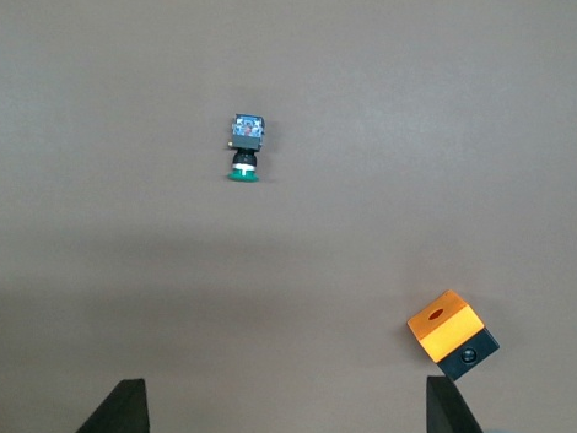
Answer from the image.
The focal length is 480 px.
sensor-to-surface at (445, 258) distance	605 mm
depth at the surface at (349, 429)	636 mm
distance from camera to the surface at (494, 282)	604 mm
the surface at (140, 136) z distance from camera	613 mm
